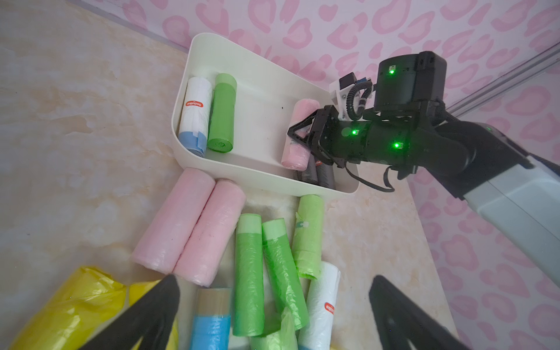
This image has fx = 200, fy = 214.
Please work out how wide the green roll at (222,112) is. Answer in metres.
About 0.040 m.
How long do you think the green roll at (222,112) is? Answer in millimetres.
About 149 mm, I think.
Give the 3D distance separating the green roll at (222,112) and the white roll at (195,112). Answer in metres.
approx 0.047 m
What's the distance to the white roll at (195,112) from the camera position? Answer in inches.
12.4 in.
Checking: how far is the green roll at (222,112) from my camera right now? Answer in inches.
Looks like 13.6 in.
